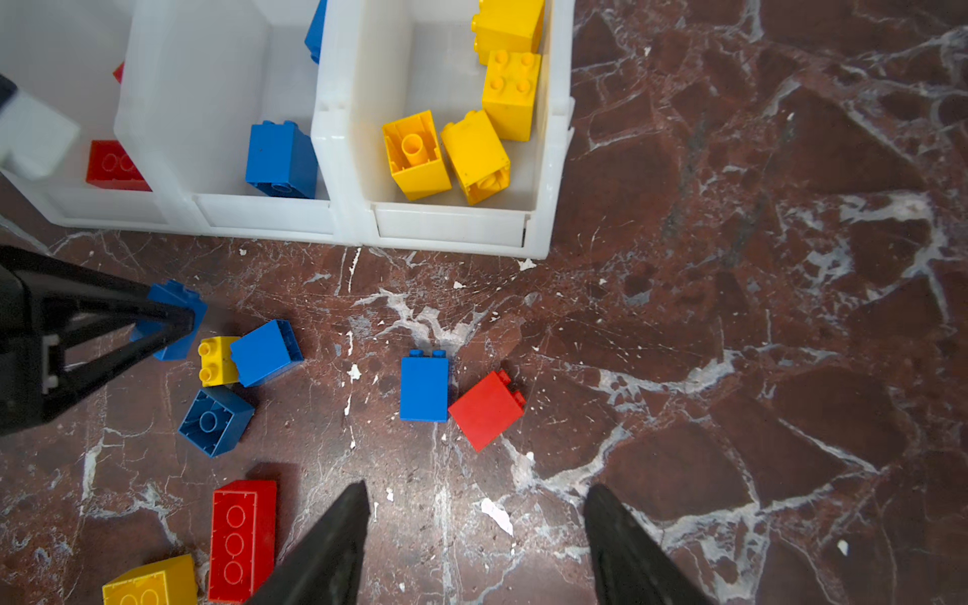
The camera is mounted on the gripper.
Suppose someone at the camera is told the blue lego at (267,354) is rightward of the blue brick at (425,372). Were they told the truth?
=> no
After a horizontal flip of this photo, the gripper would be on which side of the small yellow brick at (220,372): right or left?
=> left
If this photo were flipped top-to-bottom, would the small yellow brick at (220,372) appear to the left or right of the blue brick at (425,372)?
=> left
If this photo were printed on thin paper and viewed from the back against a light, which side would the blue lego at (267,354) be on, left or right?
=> right
